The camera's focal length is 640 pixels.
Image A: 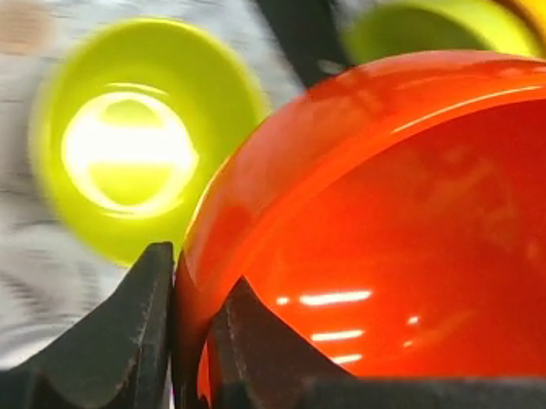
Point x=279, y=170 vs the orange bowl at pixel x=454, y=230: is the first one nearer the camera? Yes
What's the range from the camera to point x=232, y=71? About 30.1 centimeters
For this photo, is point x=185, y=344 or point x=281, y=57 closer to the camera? Point x=185, y=344
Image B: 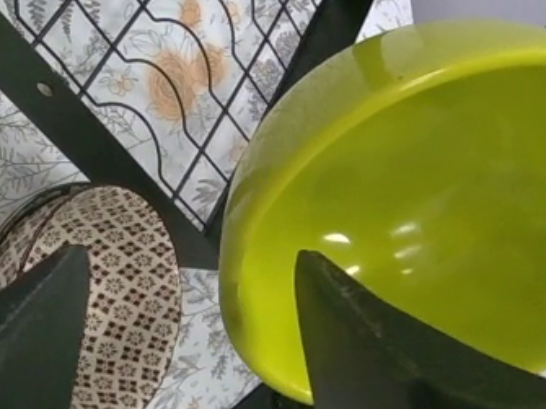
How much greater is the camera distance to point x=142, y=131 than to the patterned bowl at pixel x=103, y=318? About 6.0 centimeters
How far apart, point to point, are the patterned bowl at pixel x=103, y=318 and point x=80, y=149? About 9.3 centimeters
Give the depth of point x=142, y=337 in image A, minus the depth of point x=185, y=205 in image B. -33.9 centimeters
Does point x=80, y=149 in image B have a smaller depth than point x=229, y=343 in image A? No
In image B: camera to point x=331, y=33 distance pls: About 48.5 centimeters
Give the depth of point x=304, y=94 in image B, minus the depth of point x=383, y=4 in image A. -18.6 centimeters
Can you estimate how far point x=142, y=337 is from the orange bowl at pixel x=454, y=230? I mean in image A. About 10.6 centimeters
